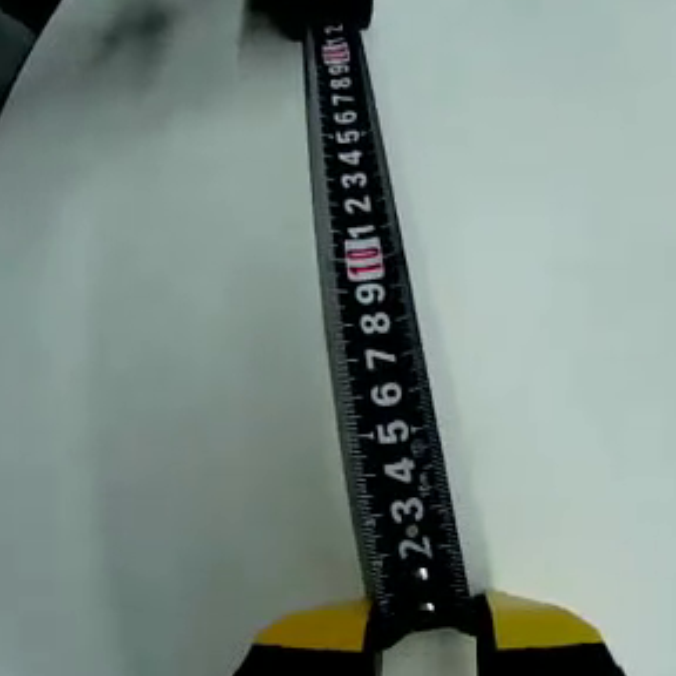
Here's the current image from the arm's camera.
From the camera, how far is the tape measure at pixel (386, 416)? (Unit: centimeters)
13.0 centimeters
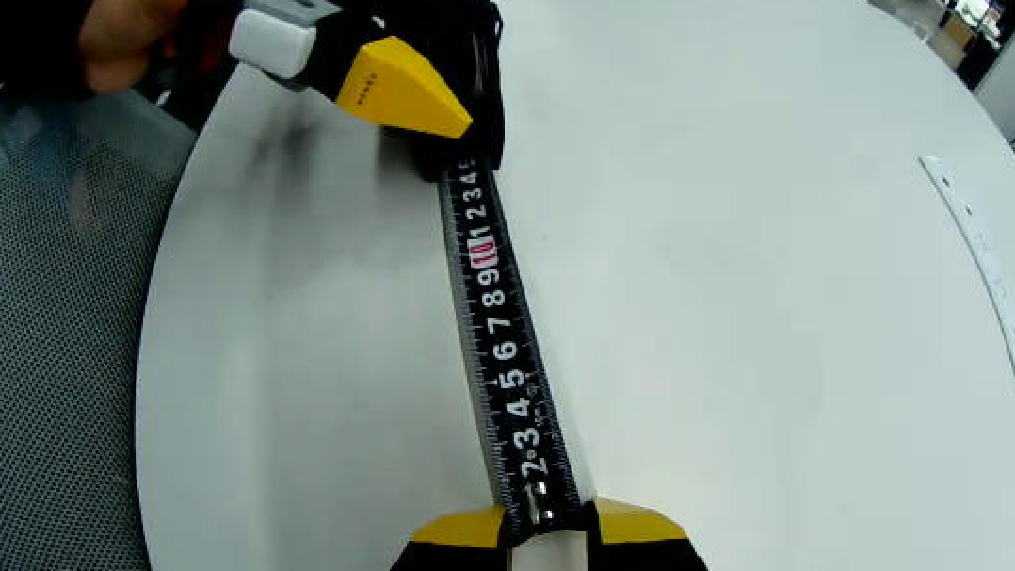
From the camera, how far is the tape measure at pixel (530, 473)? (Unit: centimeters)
11.7 centimeters
